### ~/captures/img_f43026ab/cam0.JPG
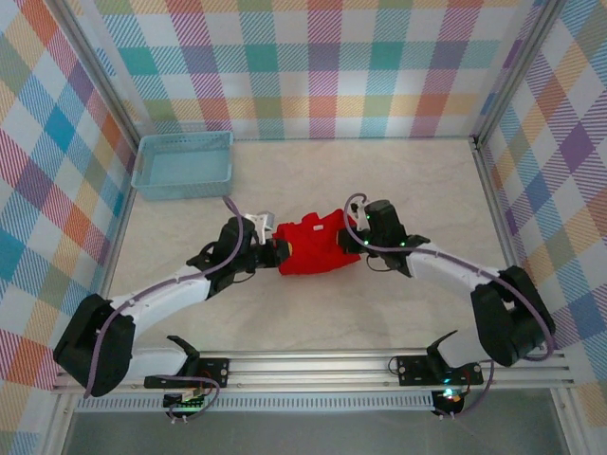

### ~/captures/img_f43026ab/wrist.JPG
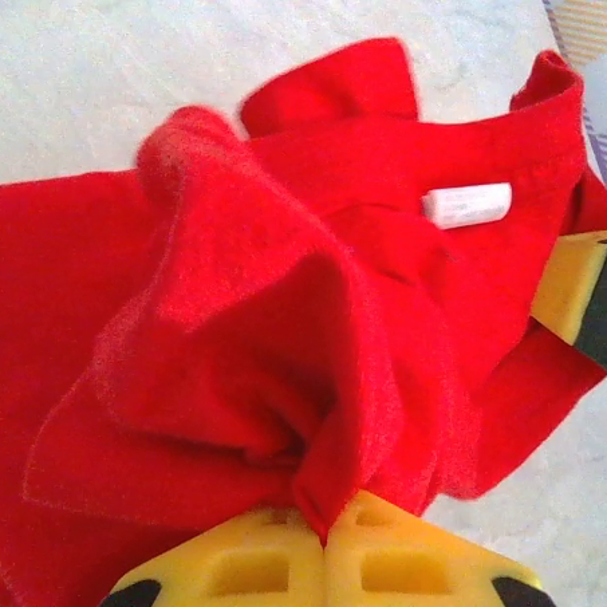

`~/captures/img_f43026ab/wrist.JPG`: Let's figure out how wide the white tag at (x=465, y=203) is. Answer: Around 11 mm.
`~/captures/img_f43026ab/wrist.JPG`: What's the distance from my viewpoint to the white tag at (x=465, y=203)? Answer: Around 142 mm.
